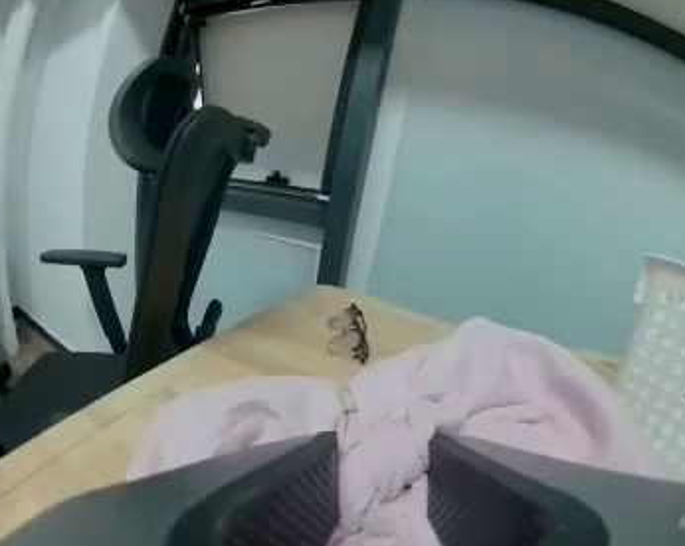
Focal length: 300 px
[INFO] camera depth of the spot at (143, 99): 12.9 inches
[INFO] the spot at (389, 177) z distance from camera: 37.9 inches
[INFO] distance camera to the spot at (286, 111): 42.6 inches
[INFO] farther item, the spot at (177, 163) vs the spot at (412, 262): the spot at (412, 262)
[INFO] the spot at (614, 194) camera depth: 28.8 inches
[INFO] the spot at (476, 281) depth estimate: 36.9 inches
